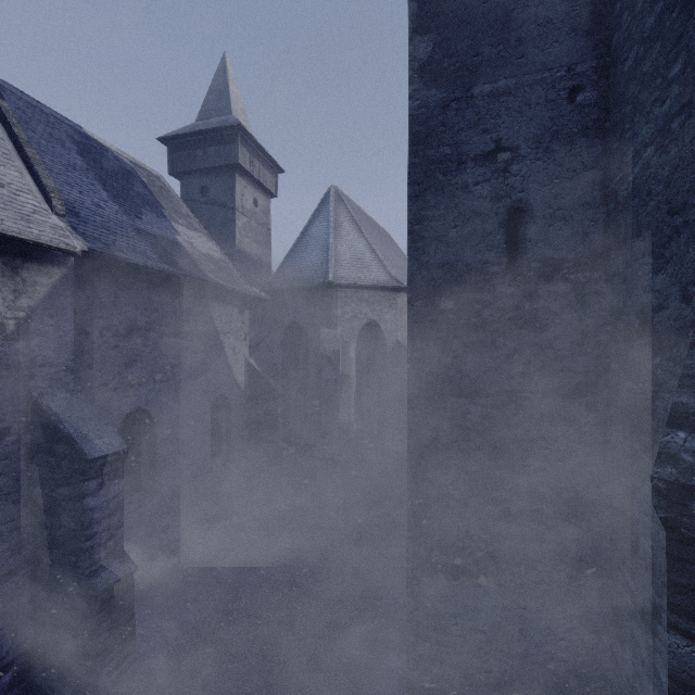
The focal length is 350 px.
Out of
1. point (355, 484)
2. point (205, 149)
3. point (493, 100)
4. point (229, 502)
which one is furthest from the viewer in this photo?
point (205, 149)

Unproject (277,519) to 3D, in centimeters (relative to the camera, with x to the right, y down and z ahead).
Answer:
(-226, 555, 1120)

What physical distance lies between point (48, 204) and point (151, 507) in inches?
254

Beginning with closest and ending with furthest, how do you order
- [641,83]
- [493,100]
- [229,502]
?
[641,83]
[493,100]
[229,502]

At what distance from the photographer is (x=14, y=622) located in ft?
16.9

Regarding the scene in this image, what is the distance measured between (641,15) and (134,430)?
1026cm

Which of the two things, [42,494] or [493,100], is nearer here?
[493,100]

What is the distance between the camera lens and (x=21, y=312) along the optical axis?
17.2ft

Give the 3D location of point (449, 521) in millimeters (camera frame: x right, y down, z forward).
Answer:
(1371, 2353, 4691)

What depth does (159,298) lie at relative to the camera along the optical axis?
8164 mm

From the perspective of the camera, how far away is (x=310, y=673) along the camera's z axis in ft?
17.6

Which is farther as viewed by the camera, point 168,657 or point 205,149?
point 205,149

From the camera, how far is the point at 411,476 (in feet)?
15.9

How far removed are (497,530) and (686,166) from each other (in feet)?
14.0

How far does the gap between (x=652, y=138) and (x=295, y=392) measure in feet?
36.0

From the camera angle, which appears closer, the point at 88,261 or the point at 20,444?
the point at 20,444

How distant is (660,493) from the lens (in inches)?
59.8

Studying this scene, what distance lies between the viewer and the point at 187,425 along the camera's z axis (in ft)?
29.7

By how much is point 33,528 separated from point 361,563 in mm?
6895

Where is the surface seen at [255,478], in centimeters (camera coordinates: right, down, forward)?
(-307, 438, 1162)

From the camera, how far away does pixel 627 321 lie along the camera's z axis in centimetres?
379

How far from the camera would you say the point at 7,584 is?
5.05 m

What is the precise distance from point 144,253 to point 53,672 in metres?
7.44
